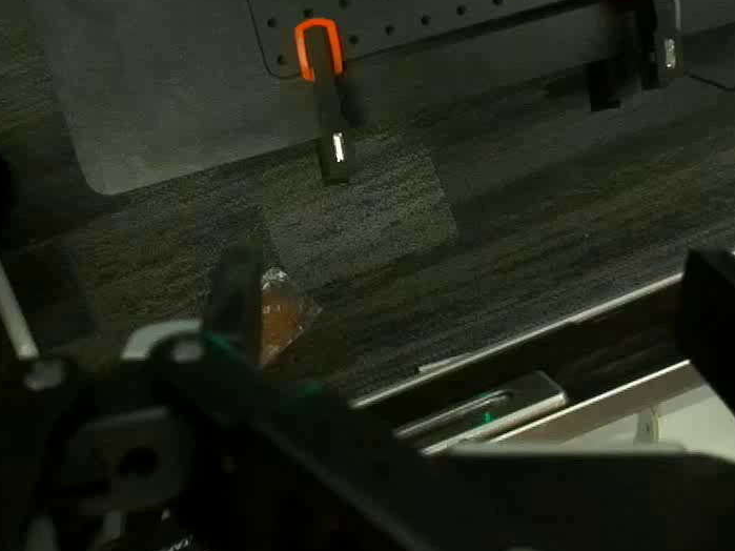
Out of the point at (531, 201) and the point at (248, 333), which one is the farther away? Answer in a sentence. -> Of the point at (531, 201) and the point at (248, 333), the one sitting further away is the point at (531, 201).
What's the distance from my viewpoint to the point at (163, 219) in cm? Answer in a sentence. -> From the viewpoint of this photo, the point at (163, 219) is 138.9 cm away.
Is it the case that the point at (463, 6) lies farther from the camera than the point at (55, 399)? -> yes
